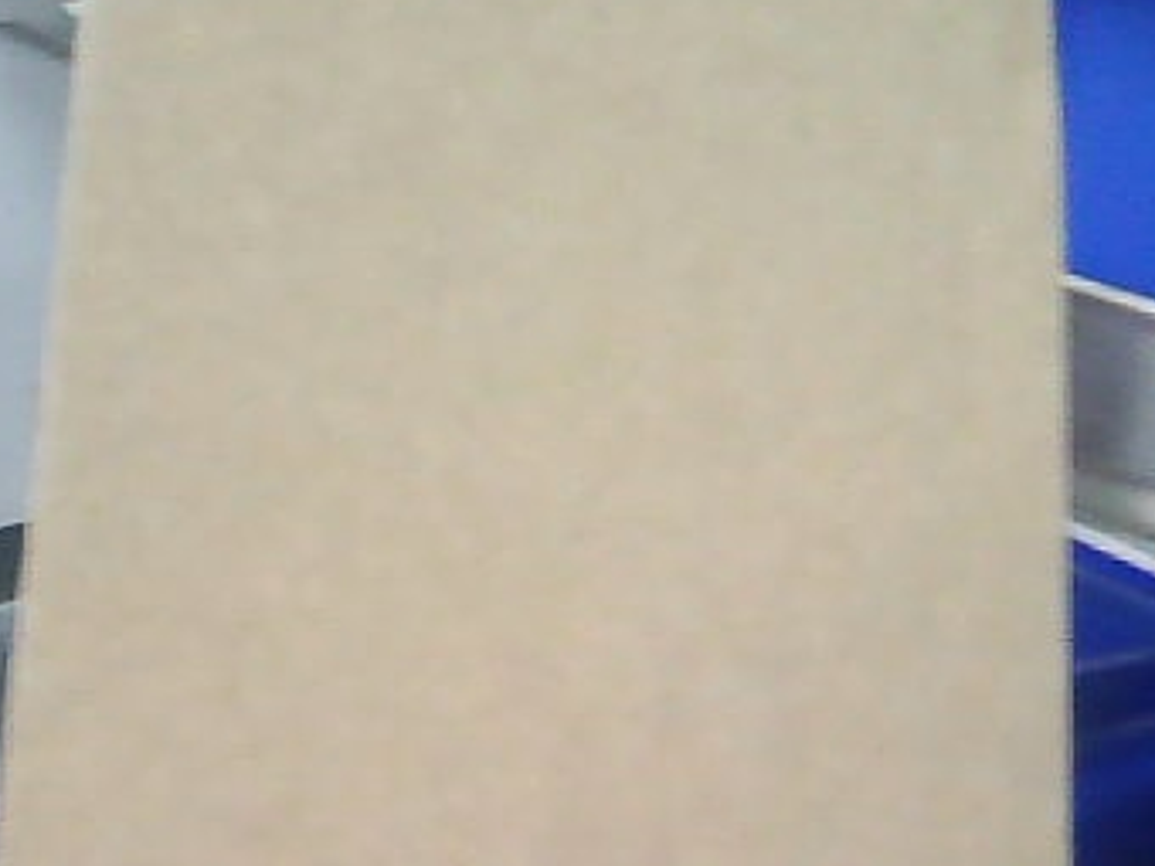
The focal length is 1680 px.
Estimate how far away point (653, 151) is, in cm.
8.3
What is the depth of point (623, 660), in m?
0.079
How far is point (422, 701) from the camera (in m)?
0.079
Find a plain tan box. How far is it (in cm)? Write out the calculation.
Pixel: (538, 748)
Opposite edges: (8, 713), (1068, 713)
Size in pixels = 1068 - 8 = 1060 px
Physical size: about 5.0 cm
Distance = focal length * physical size / size in pixels = 1680 * 5.0 / 1060 = 7.9 cm
